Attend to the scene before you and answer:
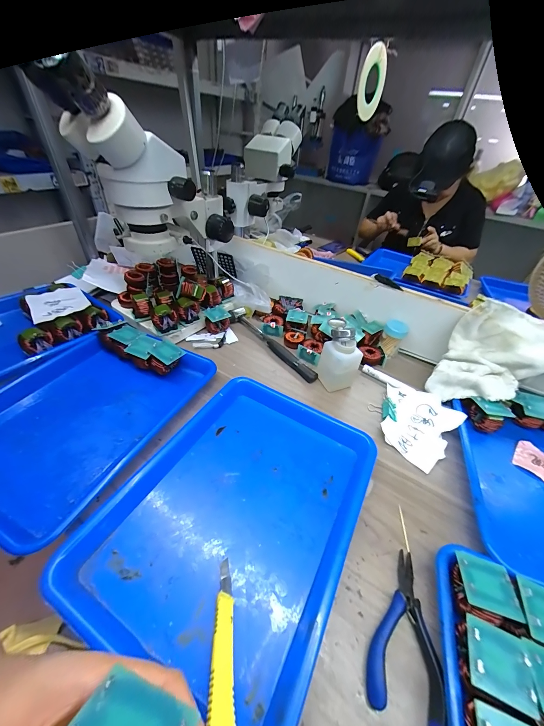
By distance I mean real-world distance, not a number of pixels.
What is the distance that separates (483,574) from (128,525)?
373 mm

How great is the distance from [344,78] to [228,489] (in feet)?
7.547

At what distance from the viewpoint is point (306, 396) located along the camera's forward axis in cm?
50.0

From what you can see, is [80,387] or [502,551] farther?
[80,387]

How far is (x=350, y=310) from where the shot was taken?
63.1cm

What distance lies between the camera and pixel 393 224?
3.593ft

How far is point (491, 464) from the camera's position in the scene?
416mm

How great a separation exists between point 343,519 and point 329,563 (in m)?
0.051

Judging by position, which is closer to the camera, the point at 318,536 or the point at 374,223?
the point at 318,536

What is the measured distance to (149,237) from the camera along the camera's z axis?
49.2cm

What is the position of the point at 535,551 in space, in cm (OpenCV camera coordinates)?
(31.7, 22.6, 32.9)

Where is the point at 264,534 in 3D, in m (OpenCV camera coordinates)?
(-0.008, 0.199, 0.317)

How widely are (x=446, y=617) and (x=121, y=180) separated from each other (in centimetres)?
67.9

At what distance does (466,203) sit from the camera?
1.107 metres

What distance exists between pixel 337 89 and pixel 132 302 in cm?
203.3

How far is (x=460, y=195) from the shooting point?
1.103 metres

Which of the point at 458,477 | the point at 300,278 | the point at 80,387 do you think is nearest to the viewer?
the point at 458,477

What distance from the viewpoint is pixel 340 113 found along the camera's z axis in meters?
1.620

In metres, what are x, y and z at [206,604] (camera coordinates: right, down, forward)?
(-0.063, 0.234, 0.265)

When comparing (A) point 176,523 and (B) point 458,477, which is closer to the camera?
(A) point 176,523

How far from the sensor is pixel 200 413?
415 millimetres

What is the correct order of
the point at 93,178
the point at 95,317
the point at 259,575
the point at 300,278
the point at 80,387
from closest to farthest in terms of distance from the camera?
the point at 259,575
the point at 80,387
the point at 95,317
the point at 300,278
the point at 93,178

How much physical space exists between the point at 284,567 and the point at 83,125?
62.2 centimetres
